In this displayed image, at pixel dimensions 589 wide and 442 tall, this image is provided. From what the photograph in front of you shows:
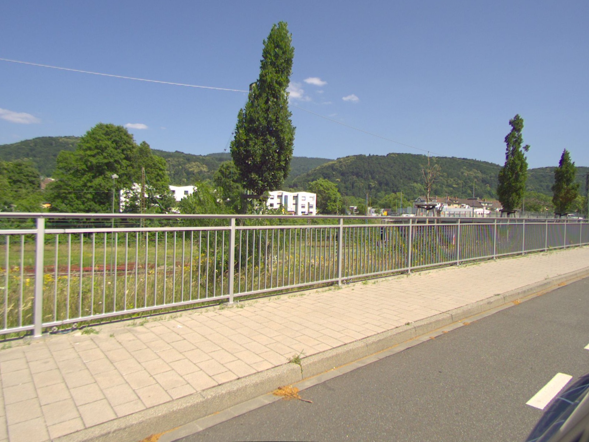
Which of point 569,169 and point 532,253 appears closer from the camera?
point 532,253

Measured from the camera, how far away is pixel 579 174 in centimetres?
2159

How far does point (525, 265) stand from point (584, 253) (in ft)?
18.5

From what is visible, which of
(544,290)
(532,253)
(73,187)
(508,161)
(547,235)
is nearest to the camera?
(544,290)

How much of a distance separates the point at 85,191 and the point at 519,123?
251ft

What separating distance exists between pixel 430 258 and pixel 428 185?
293 centimetres

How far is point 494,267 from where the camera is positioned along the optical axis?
9855 millimetres

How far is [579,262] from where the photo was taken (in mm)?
11612

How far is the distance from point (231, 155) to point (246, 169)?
0.44 m

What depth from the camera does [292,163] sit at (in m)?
8.21

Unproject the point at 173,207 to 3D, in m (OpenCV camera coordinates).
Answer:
(-2.55, -0.27, 7.55)

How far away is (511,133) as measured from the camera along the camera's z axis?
17.5 m

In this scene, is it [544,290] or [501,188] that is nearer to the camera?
[544,290]

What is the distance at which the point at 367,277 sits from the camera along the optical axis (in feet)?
28.0

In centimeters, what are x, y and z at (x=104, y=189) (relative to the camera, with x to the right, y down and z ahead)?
(-4052, -636, 7562)

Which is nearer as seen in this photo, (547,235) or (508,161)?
(547,235)

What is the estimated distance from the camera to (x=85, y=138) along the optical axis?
7610 cm

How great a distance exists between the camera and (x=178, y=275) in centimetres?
710

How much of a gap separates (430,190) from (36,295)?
33.2 m

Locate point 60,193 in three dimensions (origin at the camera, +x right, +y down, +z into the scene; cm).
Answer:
(-5035, -568, 7607)

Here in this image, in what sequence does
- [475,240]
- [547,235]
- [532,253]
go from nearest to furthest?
[475,240], [532,253], [547,235]

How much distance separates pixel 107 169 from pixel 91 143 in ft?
19.1

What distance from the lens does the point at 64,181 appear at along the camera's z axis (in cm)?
7163
